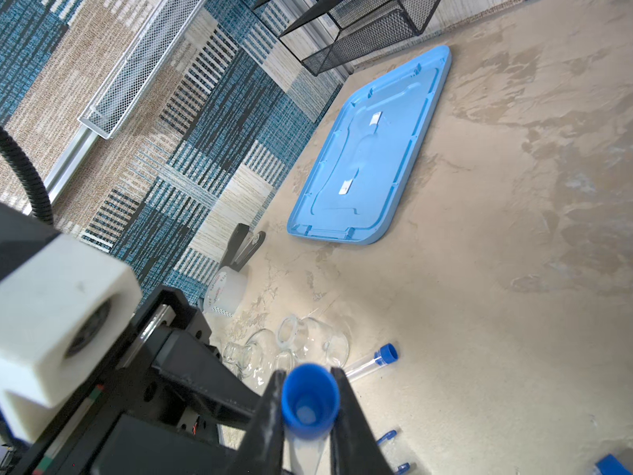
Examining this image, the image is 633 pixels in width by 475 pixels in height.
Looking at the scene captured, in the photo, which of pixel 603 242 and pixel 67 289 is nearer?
pixel 67 289

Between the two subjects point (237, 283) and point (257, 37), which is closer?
point (237, 283)

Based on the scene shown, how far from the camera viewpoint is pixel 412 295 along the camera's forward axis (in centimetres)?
28.6

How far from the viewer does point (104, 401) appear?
0.111 meters

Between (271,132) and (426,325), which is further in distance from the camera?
(271,132)

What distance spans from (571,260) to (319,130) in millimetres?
577

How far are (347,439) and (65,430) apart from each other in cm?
11.6

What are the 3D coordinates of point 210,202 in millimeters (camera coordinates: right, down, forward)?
(-281, -86, 700)

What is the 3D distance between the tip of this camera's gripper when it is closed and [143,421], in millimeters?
70

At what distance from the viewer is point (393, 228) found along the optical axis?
34.5 cm

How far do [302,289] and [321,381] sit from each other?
35.0cm

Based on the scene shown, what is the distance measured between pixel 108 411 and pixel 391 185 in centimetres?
35.6

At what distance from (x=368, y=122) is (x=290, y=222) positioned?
9.17 inches

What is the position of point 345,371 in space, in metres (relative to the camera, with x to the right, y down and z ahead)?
(0.032, 0.139, 0.302)

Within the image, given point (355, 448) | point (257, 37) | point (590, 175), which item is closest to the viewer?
point (355, 448)

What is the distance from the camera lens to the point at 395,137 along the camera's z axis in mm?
424

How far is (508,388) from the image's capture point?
198 mm

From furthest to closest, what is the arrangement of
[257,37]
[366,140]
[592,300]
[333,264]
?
[257,37] → [366,140] → [333,264] → [592,300]

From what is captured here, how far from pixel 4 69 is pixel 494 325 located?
83.7cm

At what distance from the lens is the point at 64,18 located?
487 mm

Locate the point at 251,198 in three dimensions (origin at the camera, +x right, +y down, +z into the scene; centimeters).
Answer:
(-18.4, -10.4, 74.6)

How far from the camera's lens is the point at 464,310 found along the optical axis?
0.243 meters

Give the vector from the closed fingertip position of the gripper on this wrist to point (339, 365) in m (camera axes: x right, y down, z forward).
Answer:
(0.030, 0.088, 0.215)

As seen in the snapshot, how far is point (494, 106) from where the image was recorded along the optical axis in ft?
1.047

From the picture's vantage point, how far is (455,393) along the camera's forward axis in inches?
8.61

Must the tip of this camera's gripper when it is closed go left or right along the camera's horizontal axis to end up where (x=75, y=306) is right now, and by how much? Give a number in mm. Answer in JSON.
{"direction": "left", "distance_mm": 57}

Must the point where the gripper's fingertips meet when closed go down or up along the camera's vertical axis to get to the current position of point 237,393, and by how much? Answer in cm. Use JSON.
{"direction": "down", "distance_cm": 1.9}
